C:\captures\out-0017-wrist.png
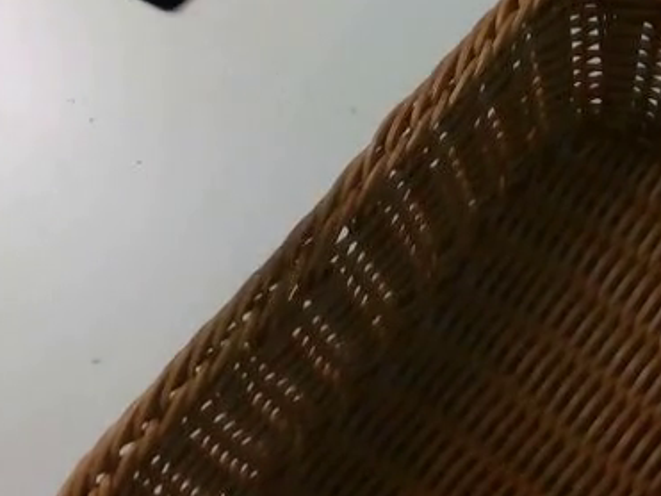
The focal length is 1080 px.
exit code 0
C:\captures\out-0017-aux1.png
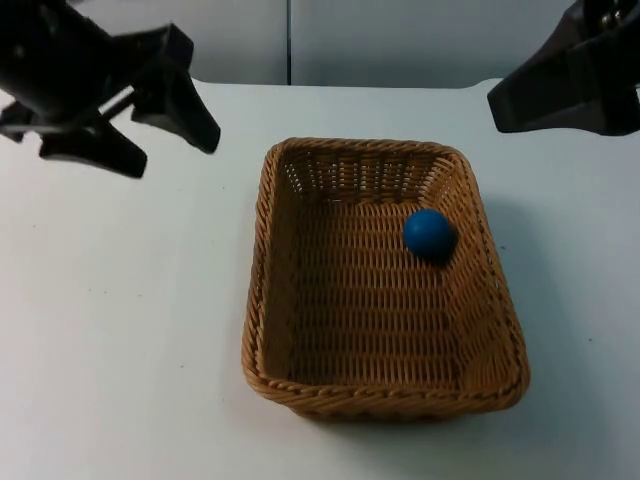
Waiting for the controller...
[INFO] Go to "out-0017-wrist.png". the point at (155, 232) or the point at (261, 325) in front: the point at (261, 325)
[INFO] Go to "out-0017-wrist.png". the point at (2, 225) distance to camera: 0.449 meters
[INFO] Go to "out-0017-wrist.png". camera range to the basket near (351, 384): 0.387 meters
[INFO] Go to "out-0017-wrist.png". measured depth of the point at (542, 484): 0.363 meters
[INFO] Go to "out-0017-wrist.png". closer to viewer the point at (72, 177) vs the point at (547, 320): the point at (547, 320)
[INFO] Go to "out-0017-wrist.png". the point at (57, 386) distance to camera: 0.412 meters
